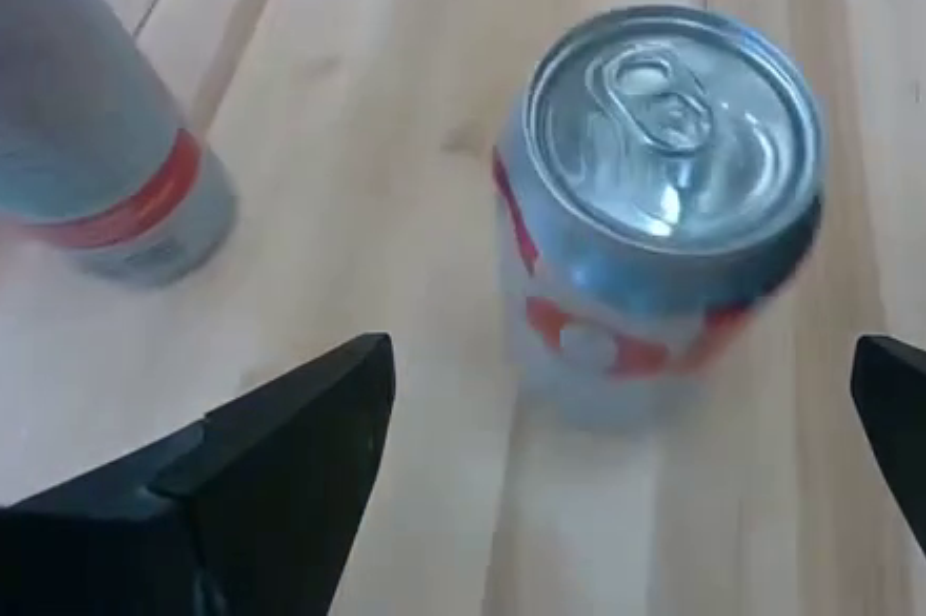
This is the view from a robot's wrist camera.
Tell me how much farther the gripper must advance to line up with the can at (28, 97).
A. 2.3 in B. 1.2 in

A

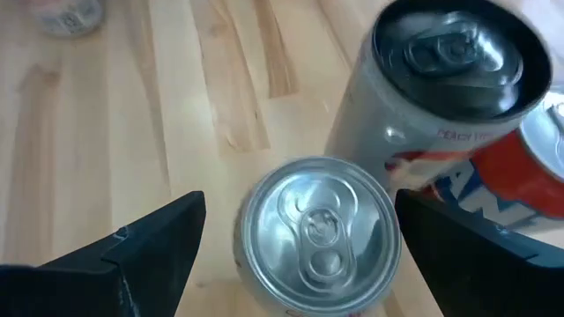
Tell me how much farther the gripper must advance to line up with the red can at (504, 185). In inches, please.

0.6 in

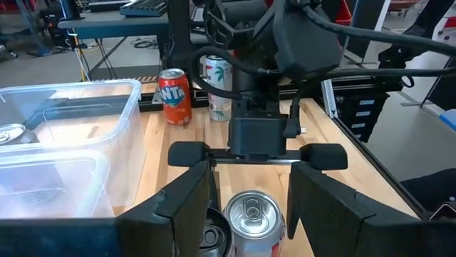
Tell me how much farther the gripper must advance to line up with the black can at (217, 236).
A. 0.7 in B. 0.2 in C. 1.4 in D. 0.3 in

C

